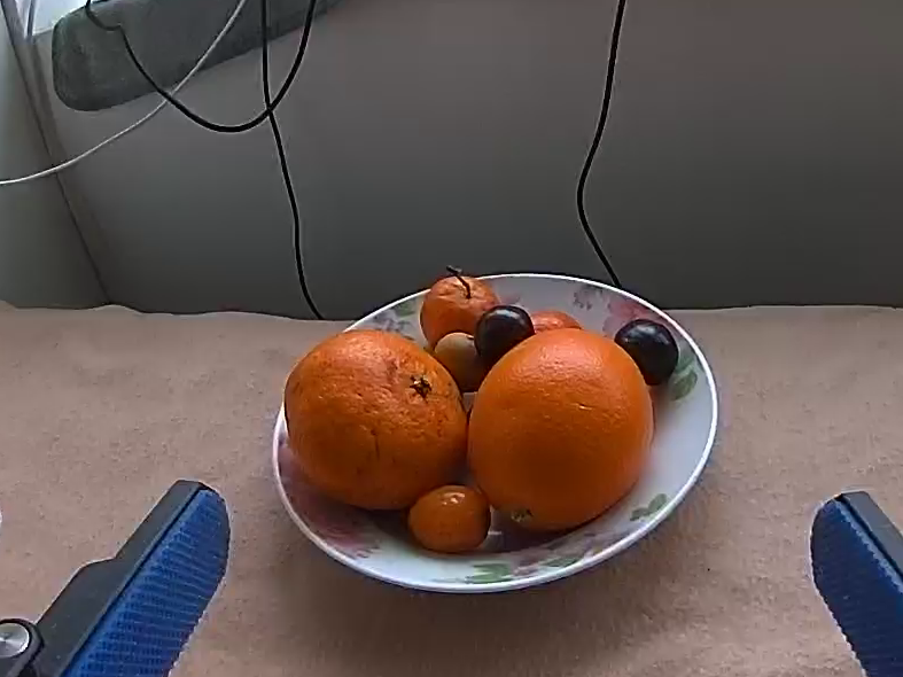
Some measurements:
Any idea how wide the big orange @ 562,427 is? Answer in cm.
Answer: 6.9 centimetres
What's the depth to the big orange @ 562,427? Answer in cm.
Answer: 22.4 centimetres
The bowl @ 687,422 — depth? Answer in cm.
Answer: 26.3 centimetres
